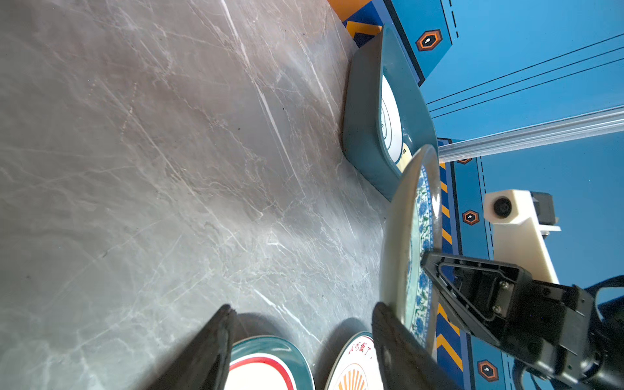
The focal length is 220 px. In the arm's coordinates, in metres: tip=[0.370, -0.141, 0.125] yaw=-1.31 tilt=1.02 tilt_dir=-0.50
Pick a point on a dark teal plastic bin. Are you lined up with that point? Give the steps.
Dark teal plastic bin: pixel (361, 118)
Where the gripper would land if lowered straight down: (192, 284)
Gap right in the image ~ 0.193 m
Gap up in the image ~ 0.190 m
Image right, in the arm's axes = (cos(yaw), sin(yaw)) = (cos(-1.31), sin(-1.31)) = (0.258, -0.966)
Image up, in the arm's axes = (-sin(yaw), cos(yaw)) = (0.966, 0.258)
Move = gap right * image right + gap up * image up = 0.193 * (0.258, -0.966) + 0.190 * (0.966, 0.258) = (0.233, -0.137) m
Goal = tip + move = (0.370, -0.141) + (0.233, -0.137) = (0.603, -0.278) m
Distance to move = sqrt(0.233**2 + (-0.137)**2) = 0.270 m
Lined up (within 0.02 m)? 0.270 >= 0.02, so no
